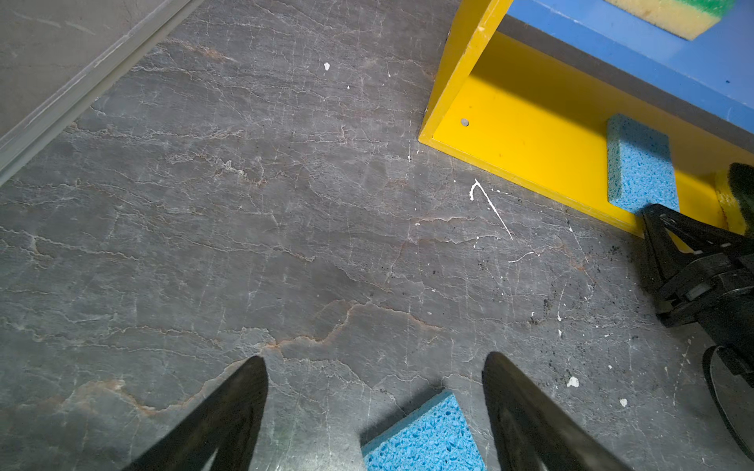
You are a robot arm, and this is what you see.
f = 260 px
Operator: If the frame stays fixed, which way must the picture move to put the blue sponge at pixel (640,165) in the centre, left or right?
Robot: Left
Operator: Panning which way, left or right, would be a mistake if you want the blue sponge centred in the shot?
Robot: Left
